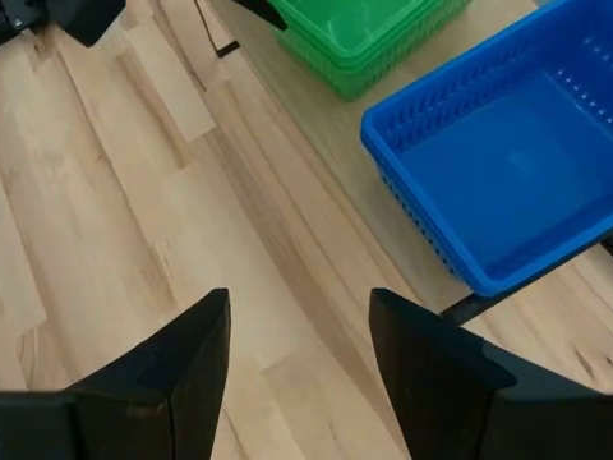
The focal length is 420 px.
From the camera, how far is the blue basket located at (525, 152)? Roughly 27.5 centimeters from the viewpoint.
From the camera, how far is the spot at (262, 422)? Roughly 39.1 centimeters from the viewpoint.
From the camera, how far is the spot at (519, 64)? Roughly 26.7 centimeters from the viewpoint.
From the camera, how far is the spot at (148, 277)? Roughly 44.1 centimeters from the viewpoint.
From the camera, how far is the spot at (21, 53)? Roughly 55.5 centimeters from the viewpoint.
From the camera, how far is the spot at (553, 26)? Roughly 25.3 centimeters from the viewpoint.
